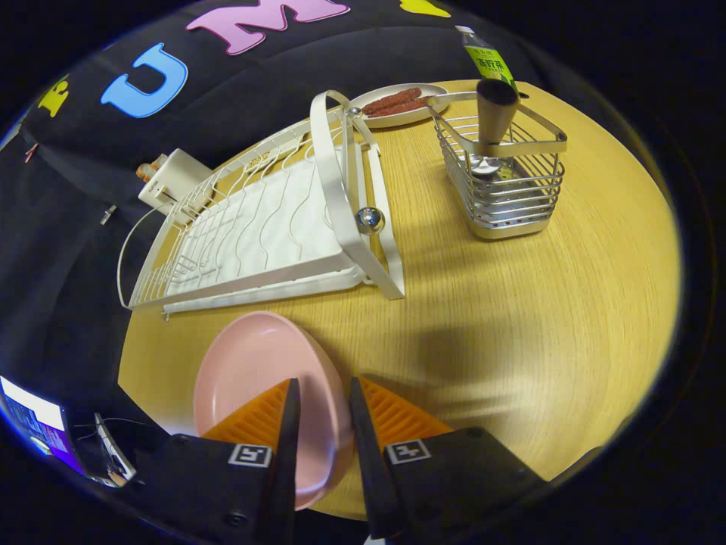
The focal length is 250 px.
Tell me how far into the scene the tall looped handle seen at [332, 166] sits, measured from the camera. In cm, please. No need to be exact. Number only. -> 12
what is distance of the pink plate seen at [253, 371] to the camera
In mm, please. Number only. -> 189
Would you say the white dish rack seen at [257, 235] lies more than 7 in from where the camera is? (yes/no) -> Yes.
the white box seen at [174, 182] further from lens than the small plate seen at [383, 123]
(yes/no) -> Yes.
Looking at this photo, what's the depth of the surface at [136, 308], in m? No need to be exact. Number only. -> 0.26
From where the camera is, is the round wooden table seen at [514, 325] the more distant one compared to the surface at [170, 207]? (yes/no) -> No.
